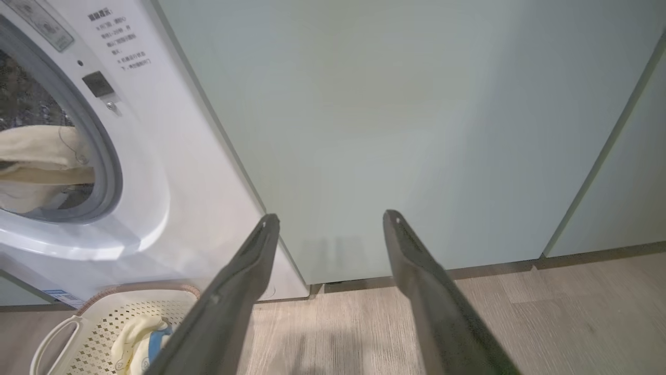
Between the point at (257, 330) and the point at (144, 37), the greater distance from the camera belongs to the point at (257, 330).
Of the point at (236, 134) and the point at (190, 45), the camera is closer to the point at (190, 45).
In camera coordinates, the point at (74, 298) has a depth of 55cm.
